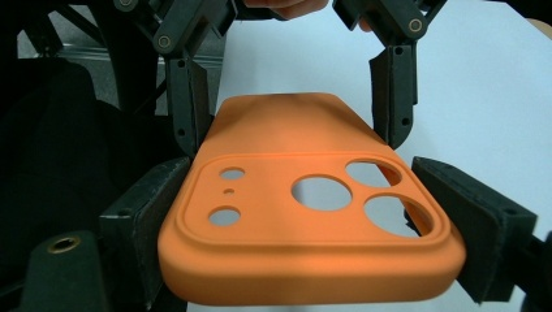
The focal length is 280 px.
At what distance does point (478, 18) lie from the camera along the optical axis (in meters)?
0.467

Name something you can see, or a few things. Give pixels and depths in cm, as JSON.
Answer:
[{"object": "case", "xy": [287, 148], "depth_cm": 9.5}]

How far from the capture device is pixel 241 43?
32.8cm

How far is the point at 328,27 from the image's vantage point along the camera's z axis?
380 mm

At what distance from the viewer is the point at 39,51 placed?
120.6 centimetres

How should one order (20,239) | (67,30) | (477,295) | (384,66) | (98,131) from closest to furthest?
1. (477,295)
2. (384,66)
3. (20,239)
4. (98,131)
5. (67,30)

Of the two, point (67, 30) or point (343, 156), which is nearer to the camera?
point (343, 156)

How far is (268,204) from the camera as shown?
0.228 feet

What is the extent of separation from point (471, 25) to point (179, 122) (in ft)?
1.708

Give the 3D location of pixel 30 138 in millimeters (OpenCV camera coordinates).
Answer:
(-180, -13, 206)

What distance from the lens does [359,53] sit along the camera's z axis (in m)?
0.347

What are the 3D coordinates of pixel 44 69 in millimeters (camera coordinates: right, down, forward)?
(-240, -90, 292)

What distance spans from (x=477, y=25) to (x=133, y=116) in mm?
537

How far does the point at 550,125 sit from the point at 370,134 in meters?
0.319

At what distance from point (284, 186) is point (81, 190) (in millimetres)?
188

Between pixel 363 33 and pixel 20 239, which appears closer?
pixel 20 239

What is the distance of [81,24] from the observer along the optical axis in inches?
40.83

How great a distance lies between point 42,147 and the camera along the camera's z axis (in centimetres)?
20.4
